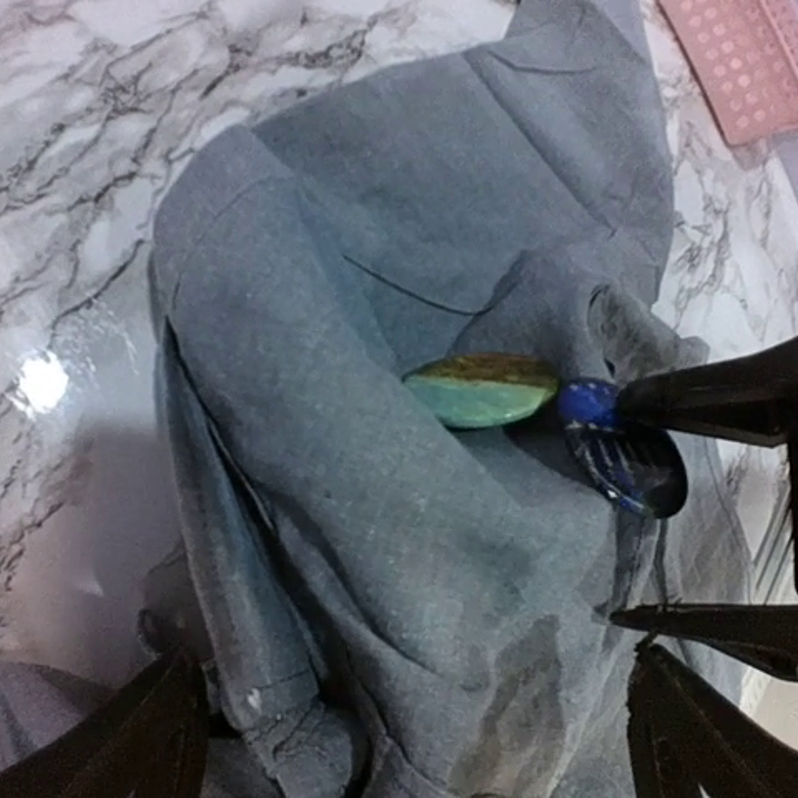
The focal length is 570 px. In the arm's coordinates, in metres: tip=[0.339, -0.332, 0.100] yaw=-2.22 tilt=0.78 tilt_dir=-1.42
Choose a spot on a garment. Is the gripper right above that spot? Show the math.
Garment: pixel (411, 581)
Spot straight below the gripper: (408, 677)
Offset right in the picture ≈ 0.002 m
Offset up in the picture ≈ 0.018 m
Picture right, in the arm's axes = (cos(yaw), sin(yaw)) = (cos(-2.22), sin(-2.22)) = (-0.605, -0.797)
Picture up, in the arm's axes = (-sin(yaw), cos(yaw)) = (0.797, -0.605)
Move = offset right × picture right + offset up × picture up = 0.002 × (-0.605, -0.797) + 0.018 × (0.797, -0.605) = (0.013, -0.012) m
Target = tip + move = (0.339, -0.332) + (0.013, -0.012) = (0.352, -0.344) m
Distance to move = √(0.013² + (-0.012)²) = 0.018 m
Lined up (within 0.02 m)? 0.018 < 0.02, so yes
